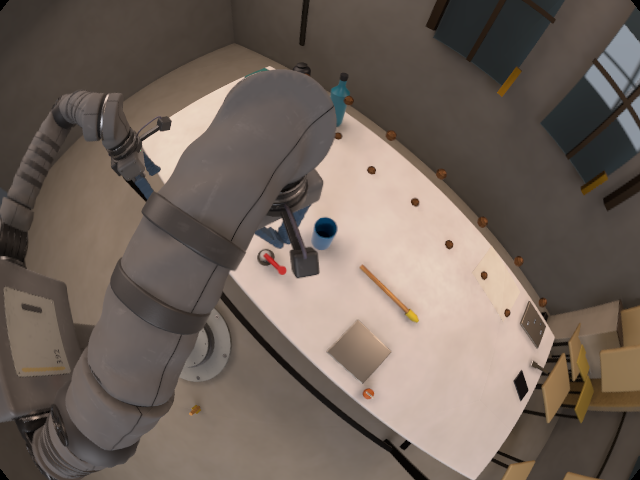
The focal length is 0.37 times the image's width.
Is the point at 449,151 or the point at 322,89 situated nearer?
the point at 322,89

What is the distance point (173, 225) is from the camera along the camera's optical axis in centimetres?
10.8

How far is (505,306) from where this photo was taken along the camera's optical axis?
774mm

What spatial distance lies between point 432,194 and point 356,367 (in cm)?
73.2

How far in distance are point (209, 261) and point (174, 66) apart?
3.591 m

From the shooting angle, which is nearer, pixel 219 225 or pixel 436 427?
pixel 219 225

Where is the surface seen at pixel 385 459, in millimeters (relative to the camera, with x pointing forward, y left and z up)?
(1095, -454, -1520)

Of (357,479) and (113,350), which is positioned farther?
(357,479)

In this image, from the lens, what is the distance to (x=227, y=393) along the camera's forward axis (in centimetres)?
117.4

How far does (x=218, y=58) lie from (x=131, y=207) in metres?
2.293

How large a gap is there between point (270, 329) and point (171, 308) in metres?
1.364

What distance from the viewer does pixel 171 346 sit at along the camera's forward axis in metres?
0.110

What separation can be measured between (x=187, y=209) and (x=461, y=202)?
224.6 cm

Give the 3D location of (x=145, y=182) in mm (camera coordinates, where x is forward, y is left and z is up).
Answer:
(371, 345, 114)

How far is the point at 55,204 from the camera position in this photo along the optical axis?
1.370 metres

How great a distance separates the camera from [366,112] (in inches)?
80.20

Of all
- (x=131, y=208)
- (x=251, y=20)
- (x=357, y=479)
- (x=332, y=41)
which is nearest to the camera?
(x=357, y=479)

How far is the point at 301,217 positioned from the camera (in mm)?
344

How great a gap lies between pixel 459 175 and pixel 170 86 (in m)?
3.281

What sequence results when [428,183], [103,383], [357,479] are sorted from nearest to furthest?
[103,383]
[428,183]
[357,479]

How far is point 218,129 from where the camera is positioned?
0.403 ft

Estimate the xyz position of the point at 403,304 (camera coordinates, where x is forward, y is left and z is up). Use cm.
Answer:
(71.8, -27.1, -20.9)

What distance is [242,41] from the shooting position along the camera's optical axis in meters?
2.359
